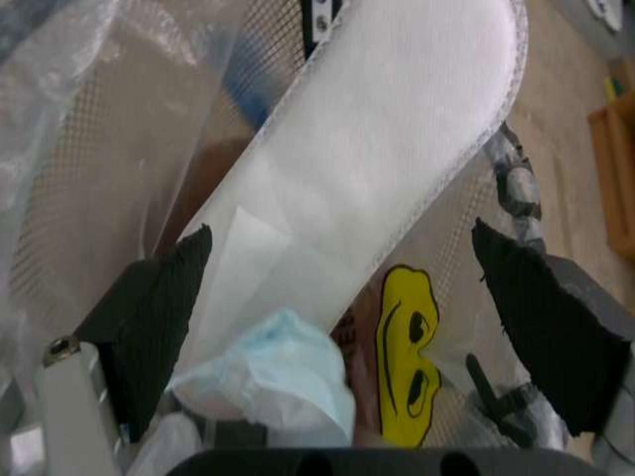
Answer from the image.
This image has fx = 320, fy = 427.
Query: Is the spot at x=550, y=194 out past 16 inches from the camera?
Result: yes
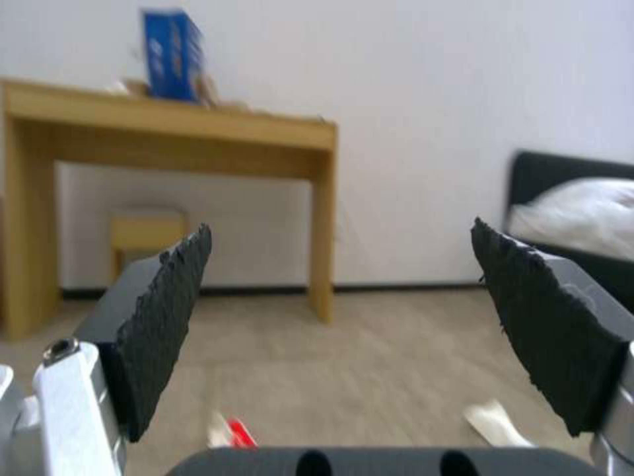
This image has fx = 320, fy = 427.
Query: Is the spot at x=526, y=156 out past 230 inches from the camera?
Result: no
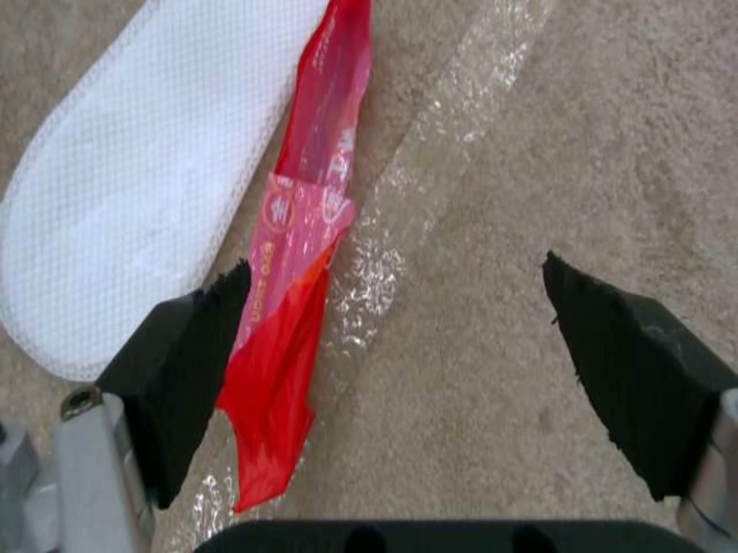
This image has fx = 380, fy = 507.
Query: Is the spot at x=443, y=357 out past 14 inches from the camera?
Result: no
